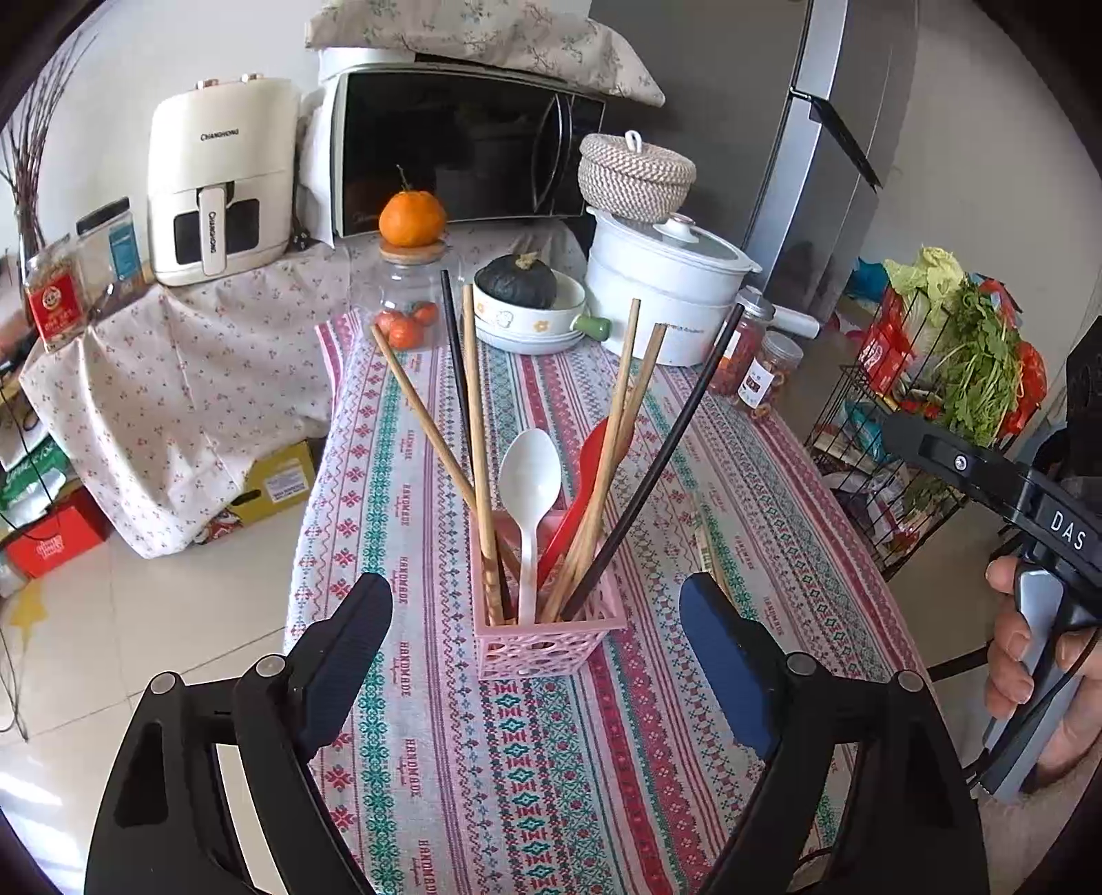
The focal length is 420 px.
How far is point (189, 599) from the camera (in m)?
0.511
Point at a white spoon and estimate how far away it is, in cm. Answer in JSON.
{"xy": [529, 480], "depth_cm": 23.9}
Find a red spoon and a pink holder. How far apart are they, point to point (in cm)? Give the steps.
Red spoon: pixel (591, 451), depth ≈ 24.3 cm
Pink holder: pixel (510, 650), depth ≈ 22.6 cm
Gap across the image ≈ 12.3 cm
Depth gap = 24.3 − 22.6 = 1.7 cm
Total distance = √(gap across the image² + depth gap²) = √(12.3² + 1.7²) = 12.4 cm
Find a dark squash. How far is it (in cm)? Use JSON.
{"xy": [522, 281], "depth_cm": 49.3}
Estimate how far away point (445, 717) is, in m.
0.241
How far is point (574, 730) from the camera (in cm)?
24.7
